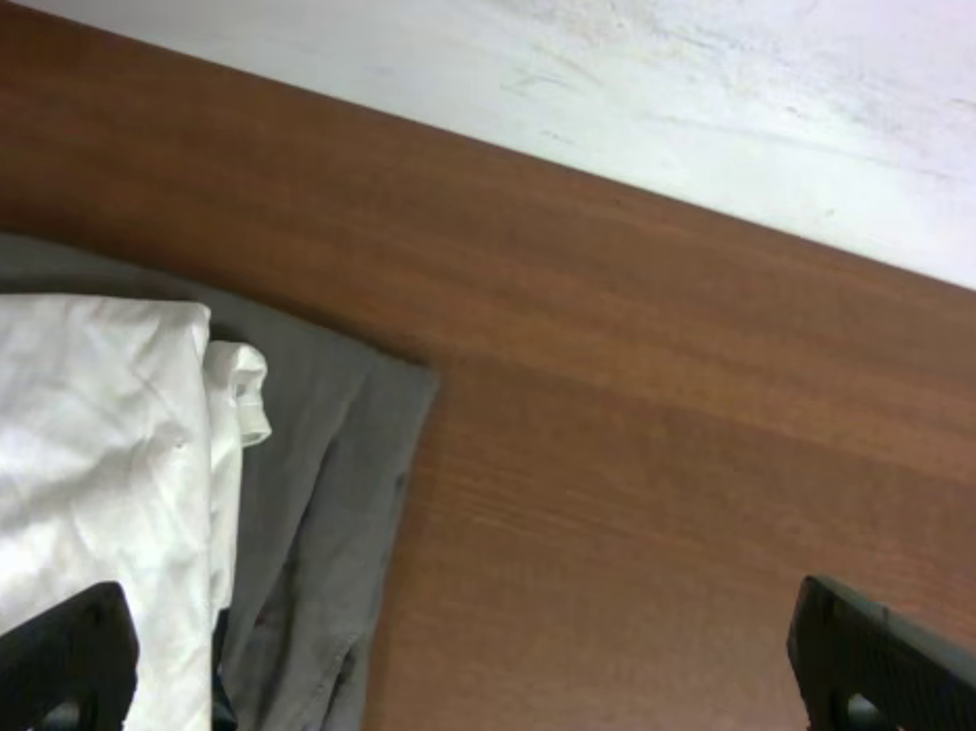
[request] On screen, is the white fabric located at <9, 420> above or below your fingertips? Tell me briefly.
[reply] The white fabric located at <9, 420> appears above the fingertips in the picture.
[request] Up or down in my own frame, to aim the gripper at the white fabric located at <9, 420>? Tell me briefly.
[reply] Move down.
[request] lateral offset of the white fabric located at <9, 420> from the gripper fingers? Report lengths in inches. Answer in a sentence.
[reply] The side offset from the fingertips to the white fabric located at <9, 420> works out to 7.6 inches left.
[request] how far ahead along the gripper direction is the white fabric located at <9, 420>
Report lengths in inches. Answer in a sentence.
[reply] Along the gripper's pointing direction, the white fabric located at <9, 420> lies ahead of the fingertips by 7.0 inches.
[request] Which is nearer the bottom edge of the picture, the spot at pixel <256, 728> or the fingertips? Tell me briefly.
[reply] The spot at pixel <256, 728> is nearer the bottom of the picture than the fingertips.
